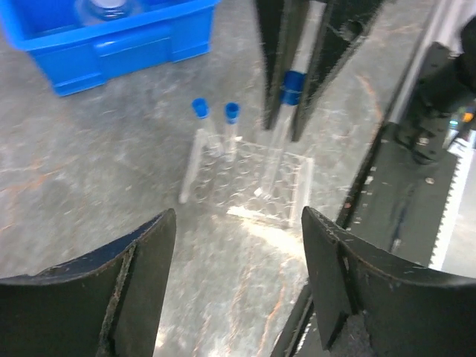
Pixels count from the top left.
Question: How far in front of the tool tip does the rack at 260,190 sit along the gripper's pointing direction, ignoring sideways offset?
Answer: 0.125 m

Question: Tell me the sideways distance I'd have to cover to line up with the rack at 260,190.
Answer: 0.023 m to the right

